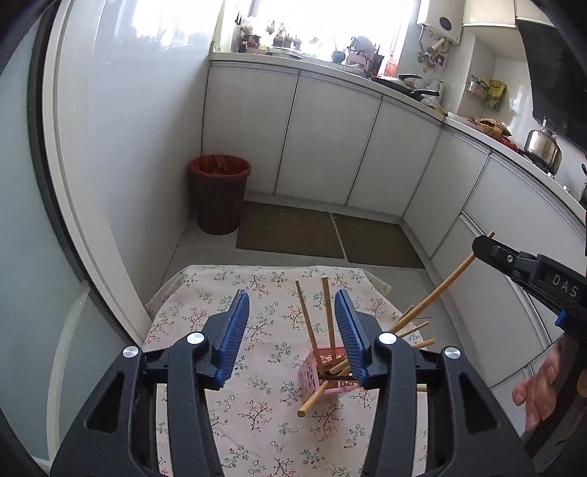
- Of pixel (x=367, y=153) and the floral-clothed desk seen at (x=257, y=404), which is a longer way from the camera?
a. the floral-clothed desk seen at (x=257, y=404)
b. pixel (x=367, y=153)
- b
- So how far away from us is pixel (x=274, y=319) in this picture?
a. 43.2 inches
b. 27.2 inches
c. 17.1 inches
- c
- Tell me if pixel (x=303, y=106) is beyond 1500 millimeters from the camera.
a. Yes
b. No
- b
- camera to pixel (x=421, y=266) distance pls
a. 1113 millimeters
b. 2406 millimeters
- a
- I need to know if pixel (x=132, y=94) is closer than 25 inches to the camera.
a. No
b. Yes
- b
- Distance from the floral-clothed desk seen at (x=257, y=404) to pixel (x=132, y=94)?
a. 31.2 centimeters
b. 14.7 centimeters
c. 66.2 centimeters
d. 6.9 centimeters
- c
